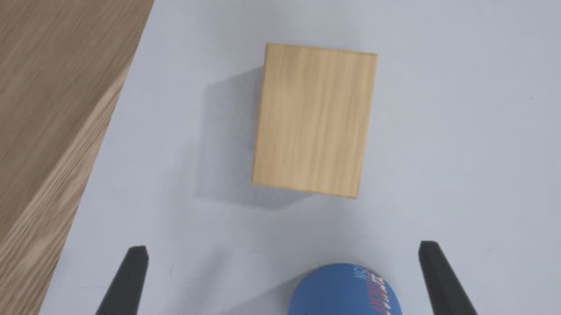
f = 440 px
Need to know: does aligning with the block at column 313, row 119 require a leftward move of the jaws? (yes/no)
no
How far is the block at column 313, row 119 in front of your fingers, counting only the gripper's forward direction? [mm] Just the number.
76
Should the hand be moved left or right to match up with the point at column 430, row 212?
right
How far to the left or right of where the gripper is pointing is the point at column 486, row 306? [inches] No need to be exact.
5 to the right
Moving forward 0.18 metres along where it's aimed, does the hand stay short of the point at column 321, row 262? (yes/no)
no
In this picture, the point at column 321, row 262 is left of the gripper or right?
right
